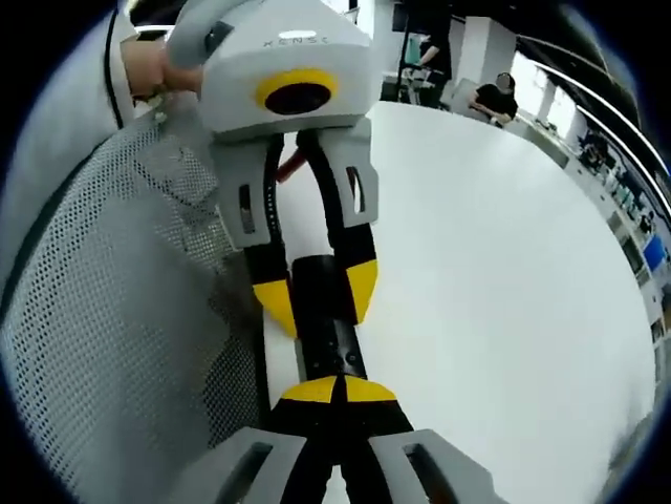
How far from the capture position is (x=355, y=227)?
135 millimetres

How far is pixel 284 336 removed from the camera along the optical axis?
15.7cm

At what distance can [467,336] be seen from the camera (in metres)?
0.156

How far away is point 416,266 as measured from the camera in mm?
196

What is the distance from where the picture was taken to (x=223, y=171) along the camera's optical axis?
0.107 m

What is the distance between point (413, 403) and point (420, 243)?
0.150 meters

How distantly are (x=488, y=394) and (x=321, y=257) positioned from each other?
0.184m

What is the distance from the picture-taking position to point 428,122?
0.463 meters

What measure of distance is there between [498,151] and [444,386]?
60.0 cm

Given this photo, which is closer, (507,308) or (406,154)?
(507,308)

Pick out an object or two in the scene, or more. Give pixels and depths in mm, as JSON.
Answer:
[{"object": "remote", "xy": [327, 326], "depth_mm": 152}]

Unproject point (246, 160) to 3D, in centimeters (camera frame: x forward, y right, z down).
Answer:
(10.8, -5.1, -6.1)

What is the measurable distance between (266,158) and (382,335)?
0.144 meters

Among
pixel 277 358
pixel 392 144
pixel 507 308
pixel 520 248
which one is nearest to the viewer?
pixel 277 358

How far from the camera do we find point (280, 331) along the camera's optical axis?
0.159 m

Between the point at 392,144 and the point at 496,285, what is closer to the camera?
the point at 496,285

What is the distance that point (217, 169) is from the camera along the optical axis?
4.14 inches

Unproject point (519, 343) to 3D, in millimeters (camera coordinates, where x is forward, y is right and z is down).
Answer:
(147, 173, 72)
